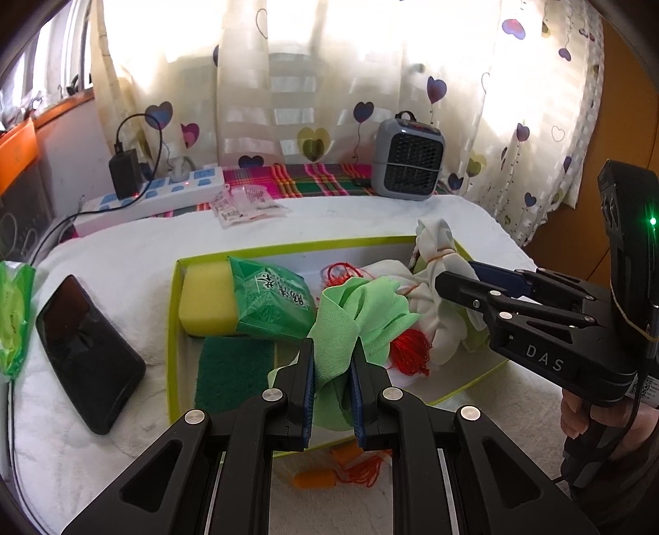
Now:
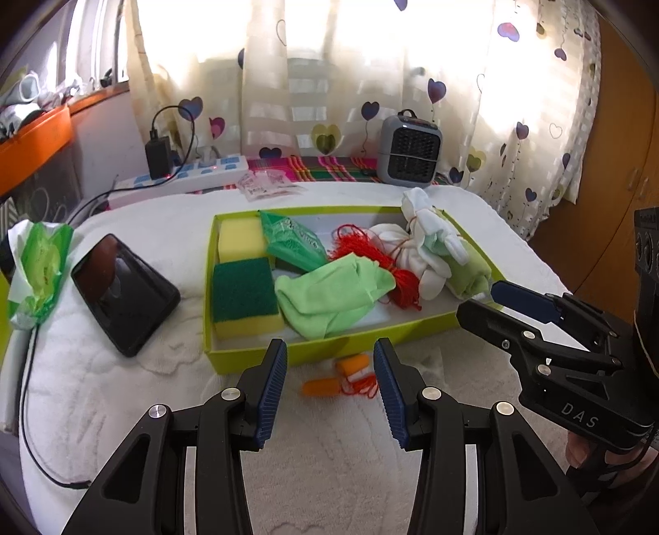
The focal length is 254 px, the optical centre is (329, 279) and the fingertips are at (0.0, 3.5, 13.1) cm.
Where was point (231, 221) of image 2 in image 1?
[197, 268]
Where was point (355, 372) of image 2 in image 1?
[352, 460]
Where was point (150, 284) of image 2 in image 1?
[115, 344]
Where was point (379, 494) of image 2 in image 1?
out of view
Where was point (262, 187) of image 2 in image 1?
[238, 210]
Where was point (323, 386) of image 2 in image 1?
[317, 477]
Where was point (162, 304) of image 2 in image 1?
[130, 369]
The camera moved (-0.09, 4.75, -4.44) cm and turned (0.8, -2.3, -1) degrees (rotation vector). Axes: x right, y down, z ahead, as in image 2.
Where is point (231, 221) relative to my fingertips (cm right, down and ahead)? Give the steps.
Match in image 1: (197, 268)
Lens distortion: too large to triangulate
Depth ≈ 22.5 cm
Right of the camera ≈ -9.3 cm
Down from the camera ≈ -5.6 cm
From the fingertips = (right, down, depth) - fingertips = (-9.3, -5.6, 22.5) - (0.0, 3.5, 13.1) = (-9.3, -9.1, 9.4) cm
Between the fingers? no
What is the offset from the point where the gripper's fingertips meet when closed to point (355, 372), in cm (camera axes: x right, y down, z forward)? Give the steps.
Match in image 1: (352, 460)
Lens distortion: too large to triangulate
Depth ≈ 16.9 cm
Right of the camera ≈ 1.9 cm
Down from the camera ≈ 6.5 cm
From the fingertips = (right, down, depth) - fingertips = (1.9, 6.5, 16.9) - (0.0, 3.5, 13.1) = (1.9, 3.0, 3.8) cm
Between the fingers? no
